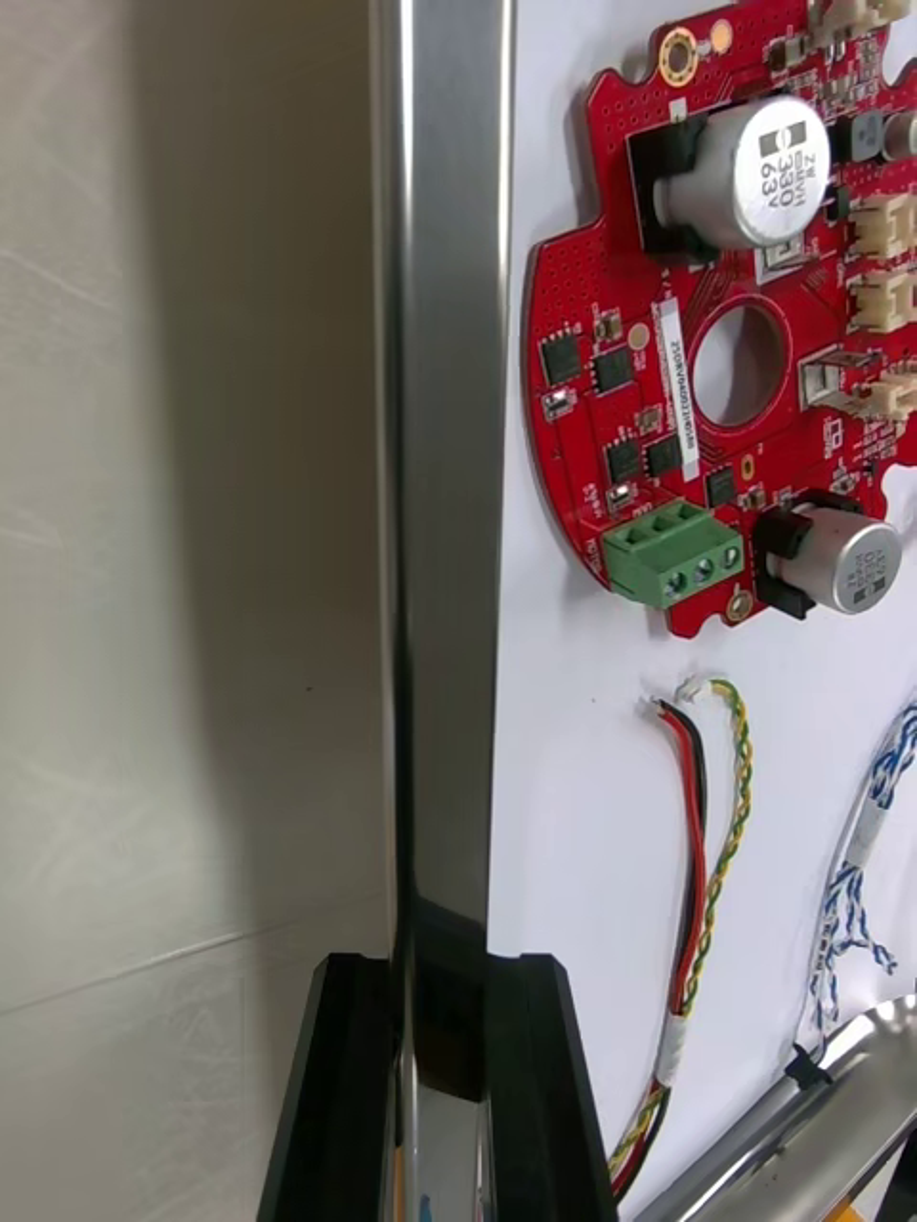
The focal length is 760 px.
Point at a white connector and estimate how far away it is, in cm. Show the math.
Location: (879, 226)
Endpoints: (882, 198), (888, 259)
Apparent size = √((888 - 882)² + (259 - 198)²) = 61 px
Real size ≈ 1.0 cm
Distance = focal length · real size / apparent size = 760 · 1.0 / 61 = 12.5 cm
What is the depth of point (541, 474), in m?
0.132
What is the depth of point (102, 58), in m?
0.082
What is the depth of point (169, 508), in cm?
10.1
